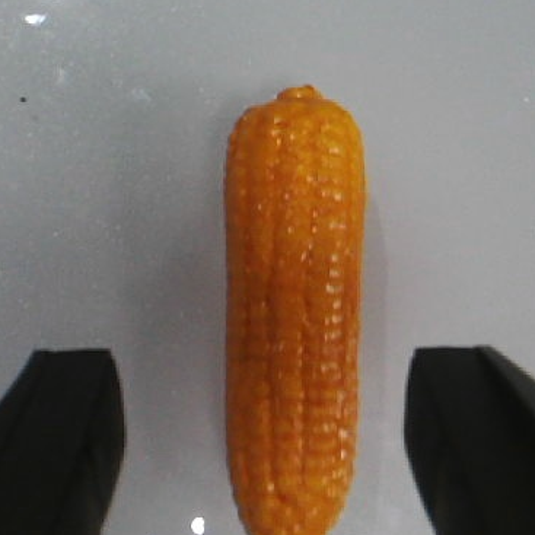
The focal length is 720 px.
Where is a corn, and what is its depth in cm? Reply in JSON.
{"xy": [295, 169], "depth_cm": 20.6}
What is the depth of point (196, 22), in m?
0.26
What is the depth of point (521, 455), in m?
0.09
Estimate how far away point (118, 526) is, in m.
0.23
